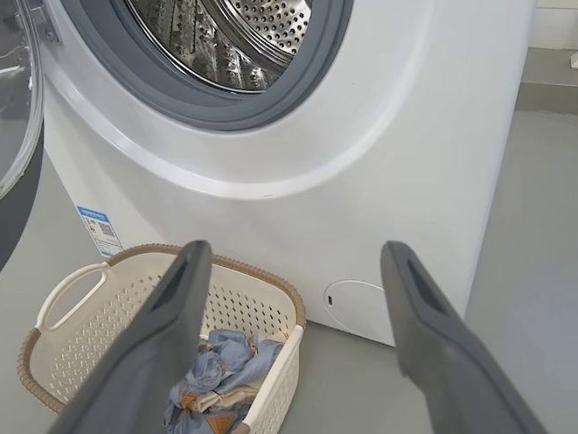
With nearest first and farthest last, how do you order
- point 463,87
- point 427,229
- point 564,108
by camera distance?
point 463,87 < point 427,229 < point 564,108

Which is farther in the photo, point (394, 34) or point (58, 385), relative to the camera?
point (58, 385)

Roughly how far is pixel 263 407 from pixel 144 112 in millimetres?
318

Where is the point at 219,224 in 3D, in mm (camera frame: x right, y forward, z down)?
(-81, 507, 8)

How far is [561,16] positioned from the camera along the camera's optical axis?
0.904 metres

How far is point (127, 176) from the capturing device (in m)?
0.527

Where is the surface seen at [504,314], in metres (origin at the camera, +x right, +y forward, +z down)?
(0.271, 0.562, 0.122)

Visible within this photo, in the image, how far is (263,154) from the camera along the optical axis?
435 millimetres

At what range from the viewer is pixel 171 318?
74 mm

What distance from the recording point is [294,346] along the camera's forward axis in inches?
15.89

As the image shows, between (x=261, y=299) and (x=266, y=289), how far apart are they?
0.065 ft

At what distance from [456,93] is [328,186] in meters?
0.143

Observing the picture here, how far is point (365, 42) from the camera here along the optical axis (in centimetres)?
32.0

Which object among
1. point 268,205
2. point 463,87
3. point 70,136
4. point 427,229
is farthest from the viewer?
point 70,136

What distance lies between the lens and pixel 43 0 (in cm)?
41.4

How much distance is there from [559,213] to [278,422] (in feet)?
1.798

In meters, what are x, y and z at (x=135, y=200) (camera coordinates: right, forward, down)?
(-0.196, 0.551, -0.021)

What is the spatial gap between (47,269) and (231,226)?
0.403 m

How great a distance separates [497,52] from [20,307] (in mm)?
703

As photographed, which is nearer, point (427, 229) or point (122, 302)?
point (427, 229)

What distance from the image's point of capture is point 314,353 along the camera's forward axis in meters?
0.546

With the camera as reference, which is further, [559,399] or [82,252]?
[82,252]

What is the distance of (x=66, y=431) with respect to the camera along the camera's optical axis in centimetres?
5.5
